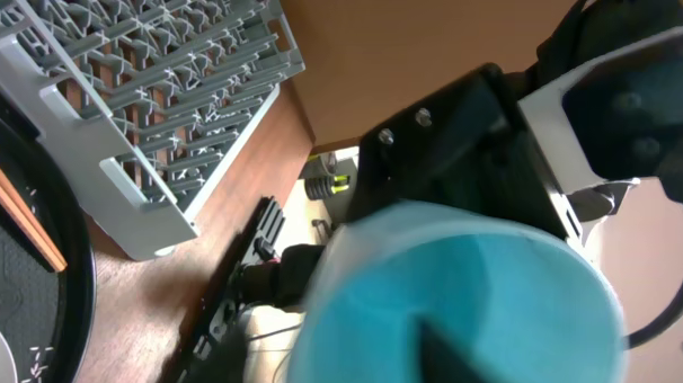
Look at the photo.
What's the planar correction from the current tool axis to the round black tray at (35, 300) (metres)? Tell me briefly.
You'd move 0.261 metres to the left and 0.143 metres down.
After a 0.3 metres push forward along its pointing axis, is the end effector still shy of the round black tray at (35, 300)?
no
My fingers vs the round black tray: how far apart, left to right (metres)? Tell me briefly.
Should be 0.261 metres to the left.
